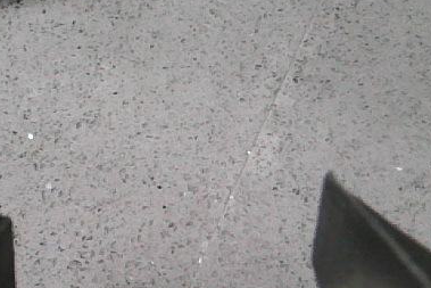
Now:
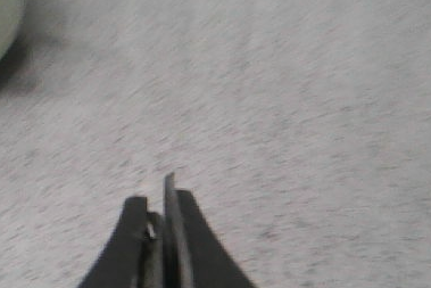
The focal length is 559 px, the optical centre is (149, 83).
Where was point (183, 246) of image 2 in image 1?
on the gripper
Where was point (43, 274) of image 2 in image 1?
[168, 183]
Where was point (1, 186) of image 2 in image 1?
[124, 69]
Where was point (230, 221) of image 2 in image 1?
[374, 157]
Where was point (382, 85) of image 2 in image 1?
out of view
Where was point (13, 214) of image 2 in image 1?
[136, 106]
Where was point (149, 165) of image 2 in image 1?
[288, 71]
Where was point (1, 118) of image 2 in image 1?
out of view
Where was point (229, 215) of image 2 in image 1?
[374, 150]
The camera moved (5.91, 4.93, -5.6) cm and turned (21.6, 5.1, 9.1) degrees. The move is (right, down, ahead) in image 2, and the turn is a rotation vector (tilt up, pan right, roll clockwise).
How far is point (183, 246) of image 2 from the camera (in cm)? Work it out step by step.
Same point in image 1: it moves with the camera, so can't triangulate
Depth ≈ 9.0 cm
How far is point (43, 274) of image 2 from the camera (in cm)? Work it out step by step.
Same point in image 1: (168, 183)
Lens distortion: small
Without the rotation = (168, 183) rotated by (-21.6, -5.1, -9.1) degrees = (154, 427)
Parallax in y = 427 − 274 = 153 px
Pixels from centre = 427 − 83 = 344 px
Depth = (focal length × move down − pixels from centre × move ahead) / parallax = (559 × 4.93 − 344 × (-5.6)) / 153 = (2755.87 − (-1926.4)) / 153 = 4682.27 / 153 = 30.6 cm
